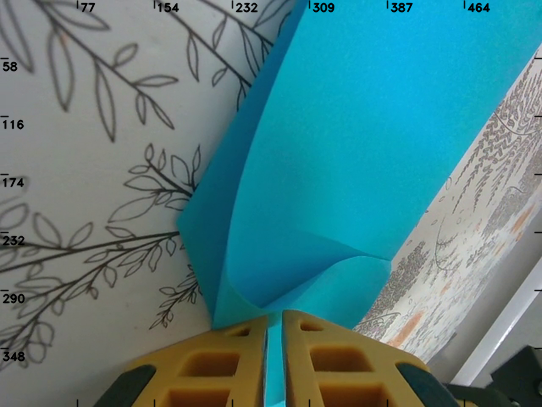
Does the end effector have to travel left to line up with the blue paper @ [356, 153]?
No

